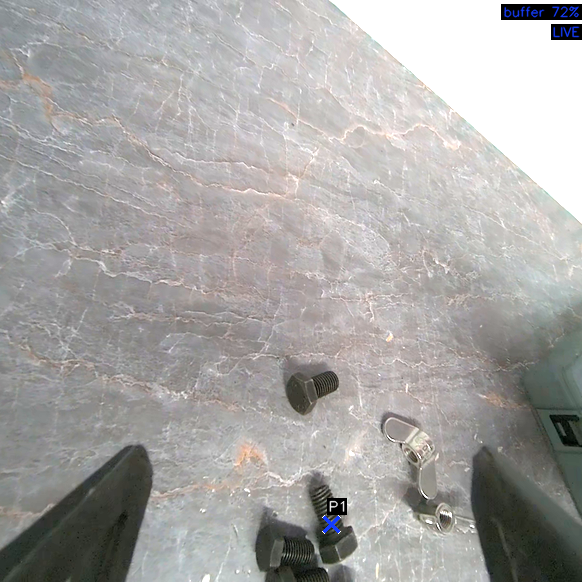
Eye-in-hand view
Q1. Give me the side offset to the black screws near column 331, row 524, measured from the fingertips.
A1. Right: 0.6 inches.

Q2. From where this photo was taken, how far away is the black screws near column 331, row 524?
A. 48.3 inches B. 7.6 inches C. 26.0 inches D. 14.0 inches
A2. B

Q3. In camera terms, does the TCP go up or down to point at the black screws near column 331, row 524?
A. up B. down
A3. B

